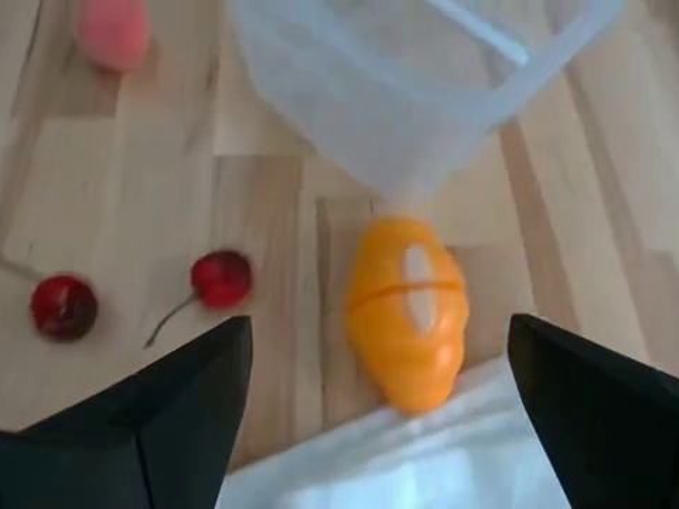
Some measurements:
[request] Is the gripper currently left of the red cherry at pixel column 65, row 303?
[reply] No
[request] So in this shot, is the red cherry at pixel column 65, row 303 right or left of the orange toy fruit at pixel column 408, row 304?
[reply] left
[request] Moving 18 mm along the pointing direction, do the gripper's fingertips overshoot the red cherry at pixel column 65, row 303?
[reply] No
